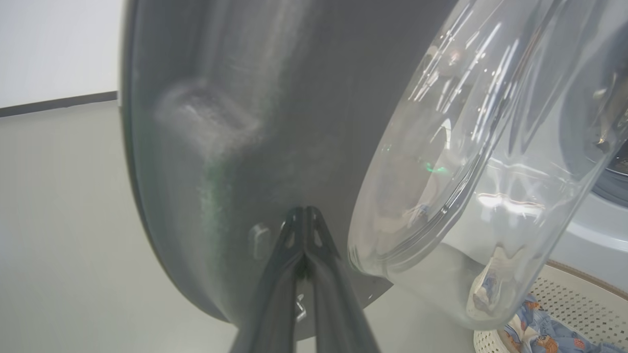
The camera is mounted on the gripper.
Please report the distance between the lens and the spot at pixel (x=166, y=310). A rough figure will do.
Answer:
~0.50m
Can you tell how far the spot at pixel (x=89, y=208) is from the camera? A rough figure will do.
Answer:
~0.63m
I want to know how far the spot at pixel (x=156, y=313) is from the camera. A rough figure will do.
Answer:
~0.49m
does the spot at pixel (x=35, y=265) sit further than 0.2m away from the lens
Answer:
Yes
Check whether the distance from the camera to the spot at pixel (x=62, y=97) is below 2m.
Answer:
Yes
Camera distance of the spot at pixel (x=66, y=237)? A rough figure will do.
Answer:
~0.57m
